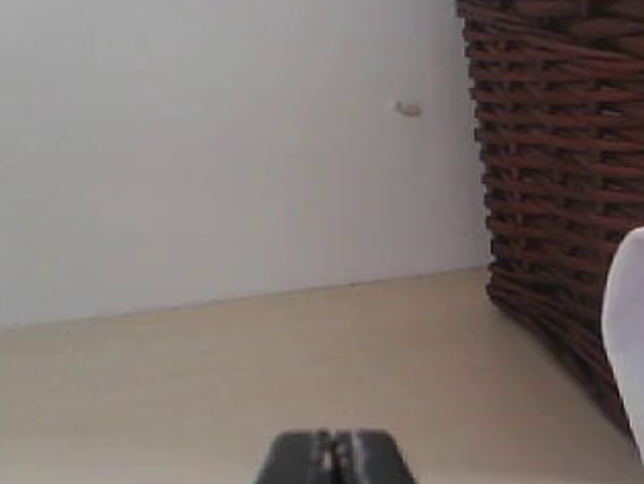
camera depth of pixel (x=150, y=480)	52 cm.
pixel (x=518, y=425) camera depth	52 cm.
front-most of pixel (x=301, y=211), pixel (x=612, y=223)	Pixel (x=612, y=223).
